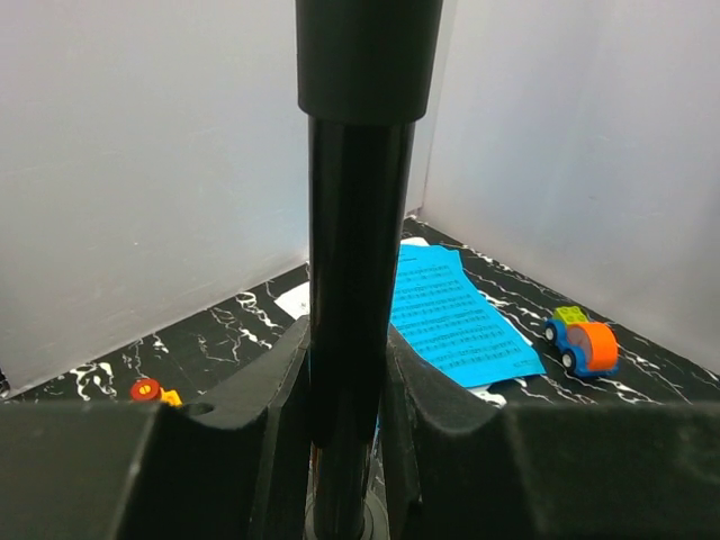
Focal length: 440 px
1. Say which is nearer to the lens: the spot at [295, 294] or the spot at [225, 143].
spot at [225, 143]
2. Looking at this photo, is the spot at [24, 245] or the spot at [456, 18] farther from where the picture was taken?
spot at [456, 18]
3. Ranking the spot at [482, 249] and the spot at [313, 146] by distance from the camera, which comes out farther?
spot at [482, 249]
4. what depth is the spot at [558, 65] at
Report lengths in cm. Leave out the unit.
60.0
